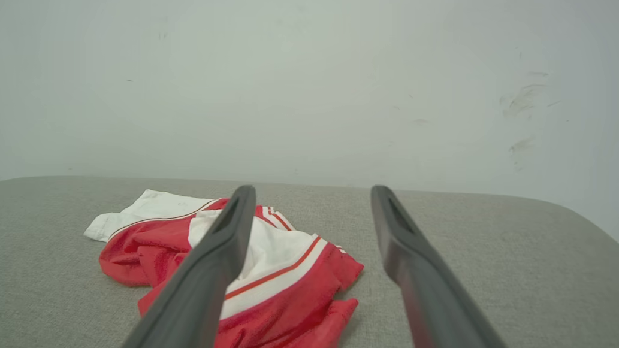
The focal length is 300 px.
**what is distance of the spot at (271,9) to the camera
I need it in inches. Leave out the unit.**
22.2

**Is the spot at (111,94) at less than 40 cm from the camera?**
no

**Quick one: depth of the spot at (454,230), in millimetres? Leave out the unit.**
360

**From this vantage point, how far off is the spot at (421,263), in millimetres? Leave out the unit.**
73

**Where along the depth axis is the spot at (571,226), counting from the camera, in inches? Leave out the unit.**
14.8

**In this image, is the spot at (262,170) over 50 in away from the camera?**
no

